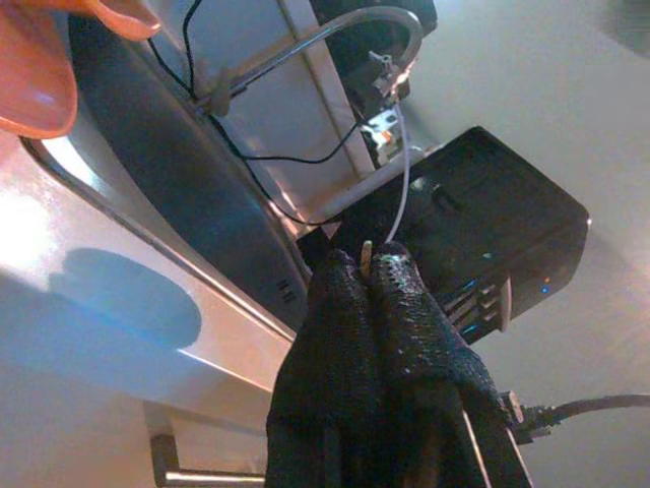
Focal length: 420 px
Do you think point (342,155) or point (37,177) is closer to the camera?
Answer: Point (37,177)
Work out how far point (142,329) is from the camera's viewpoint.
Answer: 6.9 inches
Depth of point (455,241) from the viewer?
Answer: 27.0 inches
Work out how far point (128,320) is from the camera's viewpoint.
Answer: 6.6 inches
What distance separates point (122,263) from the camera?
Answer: 7.2 inches
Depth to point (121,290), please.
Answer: 6.8 inches
